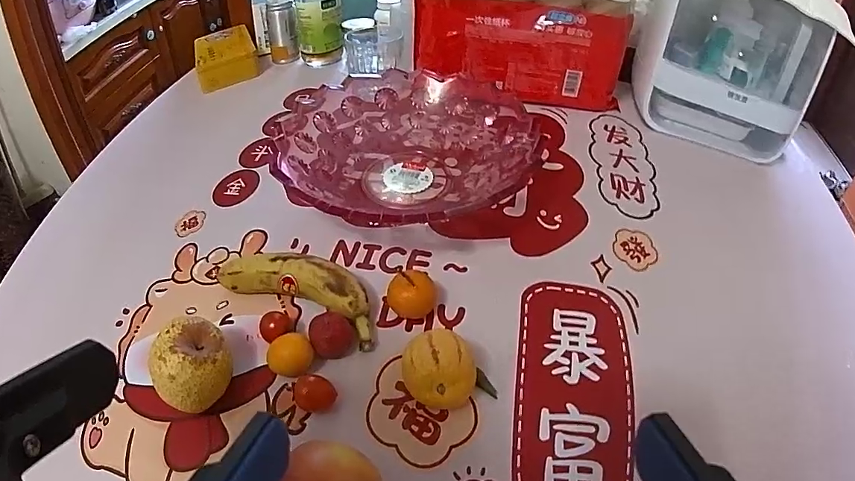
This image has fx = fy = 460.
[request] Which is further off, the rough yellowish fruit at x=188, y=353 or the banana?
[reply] the banana
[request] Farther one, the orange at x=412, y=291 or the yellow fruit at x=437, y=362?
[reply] the orange
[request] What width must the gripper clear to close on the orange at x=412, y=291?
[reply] approximately 0.04m
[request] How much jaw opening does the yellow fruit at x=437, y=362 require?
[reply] approximately 0.05m
